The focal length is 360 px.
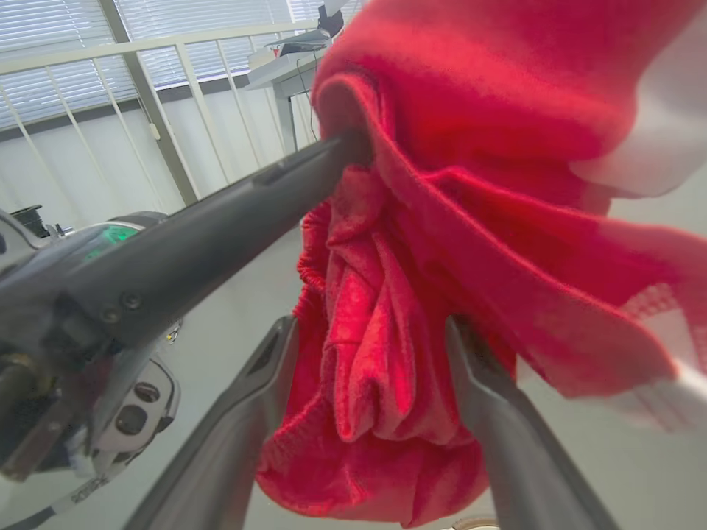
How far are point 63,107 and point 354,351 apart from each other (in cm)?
230.1

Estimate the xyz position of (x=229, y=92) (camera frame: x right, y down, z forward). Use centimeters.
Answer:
(-72.1, -100.2, 221.0)

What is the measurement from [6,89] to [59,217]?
1.905 feet

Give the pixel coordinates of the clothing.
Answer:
(470, 185)

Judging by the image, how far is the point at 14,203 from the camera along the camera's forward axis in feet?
5.574

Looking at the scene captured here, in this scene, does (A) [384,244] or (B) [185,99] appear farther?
(B) [185,99]

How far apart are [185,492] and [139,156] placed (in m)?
2.330

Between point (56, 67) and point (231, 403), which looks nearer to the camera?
point (231, 403)

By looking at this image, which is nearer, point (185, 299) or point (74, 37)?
point (185, 299)

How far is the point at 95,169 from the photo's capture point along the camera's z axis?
1.902m

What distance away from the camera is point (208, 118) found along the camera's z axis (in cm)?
217.1

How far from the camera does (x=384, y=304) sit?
10.6cm

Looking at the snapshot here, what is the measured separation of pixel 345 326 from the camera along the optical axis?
0.106m

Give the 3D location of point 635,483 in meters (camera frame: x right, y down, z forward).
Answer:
(0.458, 0.355, 0.527)

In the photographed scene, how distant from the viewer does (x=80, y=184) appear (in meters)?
1.873

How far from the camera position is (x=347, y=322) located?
0.349 ft

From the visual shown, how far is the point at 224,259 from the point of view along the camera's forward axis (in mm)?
98

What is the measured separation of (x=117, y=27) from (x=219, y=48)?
1.619 ft
